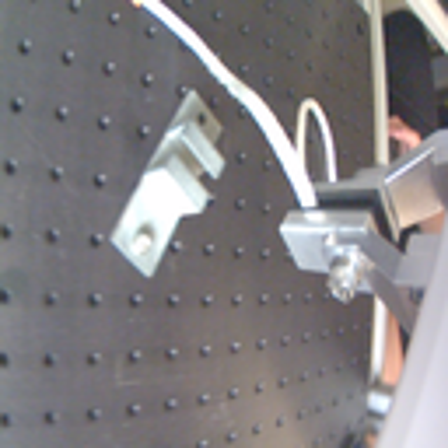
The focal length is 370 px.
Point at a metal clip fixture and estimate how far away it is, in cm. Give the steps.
Position in the image: (169, 190)
Endpoints: (148, 172), (203, 202)
Size in the image = √((203 - 148)² + (202 - 172)²) = 63 px
Actual size ≈ 3.4 cm
Depth = focal length · actual size / size in the image = 370 · 3.4 / 63 = 20.0 cm
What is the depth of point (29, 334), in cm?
17.4
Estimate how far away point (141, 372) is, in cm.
21.1
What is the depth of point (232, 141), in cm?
25.4
